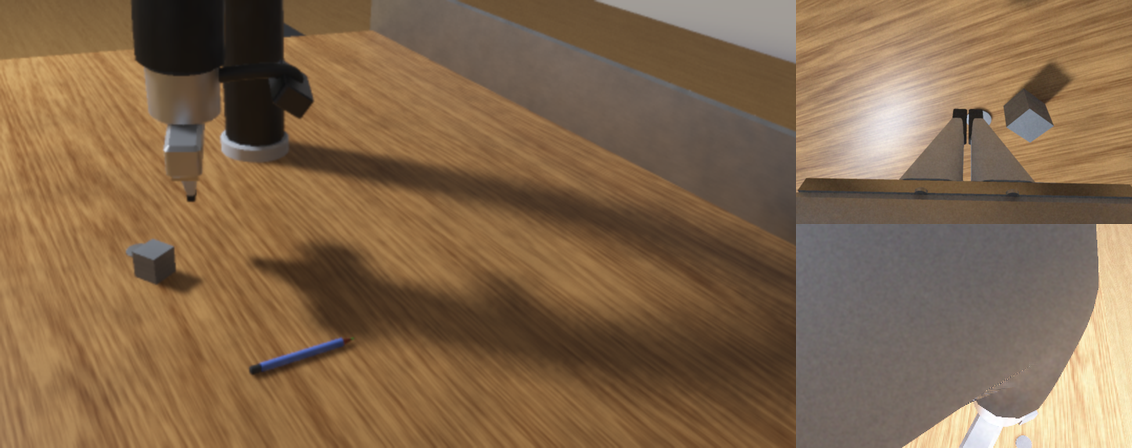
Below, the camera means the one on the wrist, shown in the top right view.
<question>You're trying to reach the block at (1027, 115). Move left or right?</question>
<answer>right</answer>
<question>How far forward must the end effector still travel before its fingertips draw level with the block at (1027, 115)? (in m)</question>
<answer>0.027</answer>
